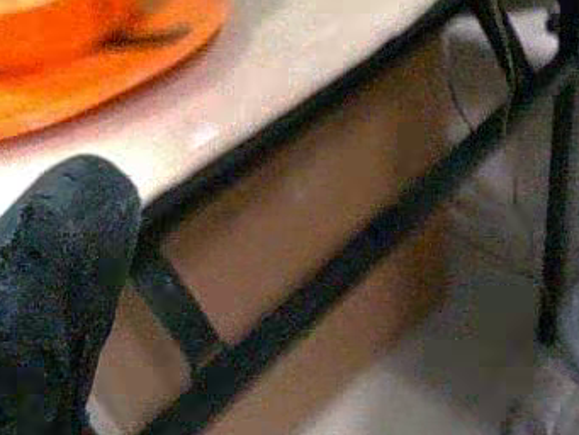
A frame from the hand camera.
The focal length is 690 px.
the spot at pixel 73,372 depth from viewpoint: 8 centimetres
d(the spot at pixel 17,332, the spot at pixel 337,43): 26 centimetres
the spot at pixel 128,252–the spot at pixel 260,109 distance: 19 centimetres
